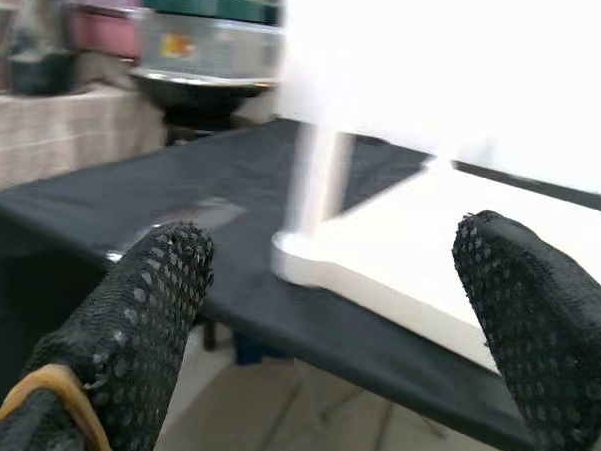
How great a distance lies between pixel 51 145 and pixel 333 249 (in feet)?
3.05

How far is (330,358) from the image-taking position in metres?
0.32

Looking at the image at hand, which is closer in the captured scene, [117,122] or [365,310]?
[365,310]

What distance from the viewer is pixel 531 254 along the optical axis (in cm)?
7.5

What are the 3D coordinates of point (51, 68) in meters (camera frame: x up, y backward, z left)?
(0.379, -0.961, 0.601)

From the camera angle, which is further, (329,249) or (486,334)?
(329,249)

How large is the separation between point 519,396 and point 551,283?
0.075 feet

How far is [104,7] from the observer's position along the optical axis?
1.05 meters

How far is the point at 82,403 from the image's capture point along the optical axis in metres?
0.06

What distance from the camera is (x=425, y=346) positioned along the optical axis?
35.2 cm

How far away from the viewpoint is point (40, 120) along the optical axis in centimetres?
96.2

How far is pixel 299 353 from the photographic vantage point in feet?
1.07

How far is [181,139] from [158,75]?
0.15 metres

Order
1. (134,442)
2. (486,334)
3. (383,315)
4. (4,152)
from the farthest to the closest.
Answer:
1. (4,152)
2. (383,315)
3. (486,334)
4. (134,442)

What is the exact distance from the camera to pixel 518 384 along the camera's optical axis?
75 mm

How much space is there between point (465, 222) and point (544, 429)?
0.05 meters

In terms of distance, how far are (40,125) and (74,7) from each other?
12.58 inches

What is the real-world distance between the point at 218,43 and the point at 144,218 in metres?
0.63

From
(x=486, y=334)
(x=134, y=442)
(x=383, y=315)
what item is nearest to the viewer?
(x=134, y=442)

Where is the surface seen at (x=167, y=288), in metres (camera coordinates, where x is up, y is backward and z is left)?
(-0.012, -0.077, 0.025)

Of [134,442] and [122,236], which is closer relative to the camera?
[134,442]

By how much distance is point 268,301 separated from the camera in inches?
14.58

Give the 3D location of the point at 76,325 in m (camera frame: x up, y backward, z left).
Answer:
(-0.015, -0.061, 0.034)
